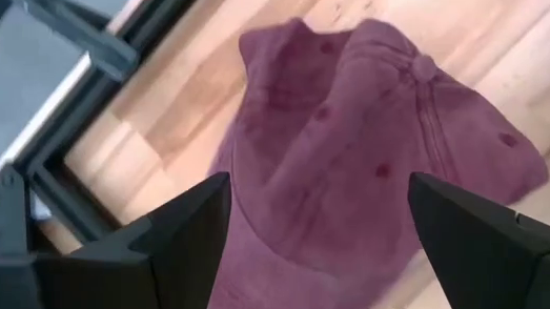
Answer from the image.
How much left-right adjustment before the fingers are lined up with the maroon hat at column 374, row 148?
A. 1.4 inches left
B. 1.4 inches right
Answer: B. 1.4 inches right
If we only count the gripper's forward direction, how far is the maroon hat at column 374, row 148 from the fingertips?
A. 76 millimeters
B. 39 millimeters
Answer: A. 76 millimeters
